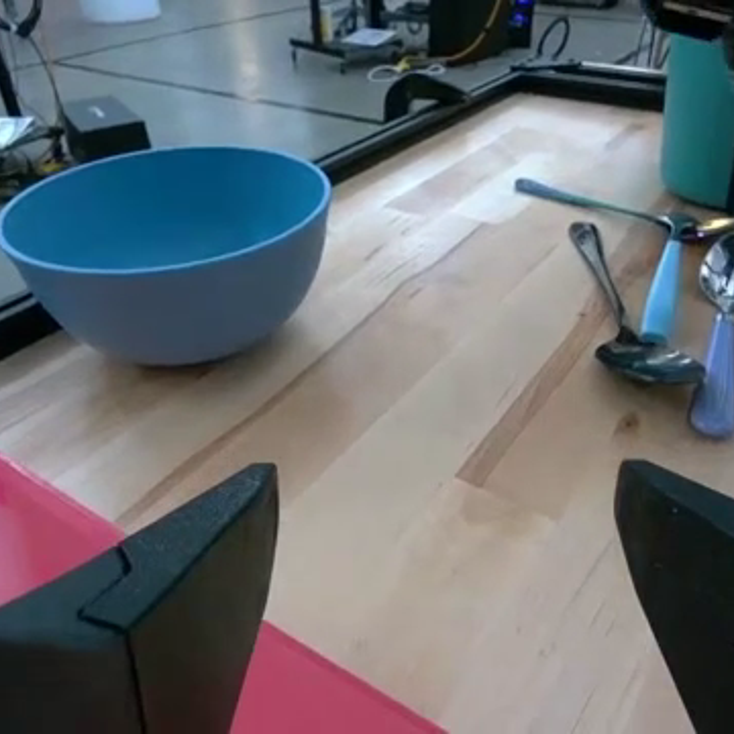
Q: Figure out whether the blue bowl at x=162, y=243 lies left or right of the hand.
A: Left, no doubt.
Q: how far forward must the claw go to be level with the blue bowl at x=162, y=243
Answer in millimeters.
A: About 277 millimeters along the axis.
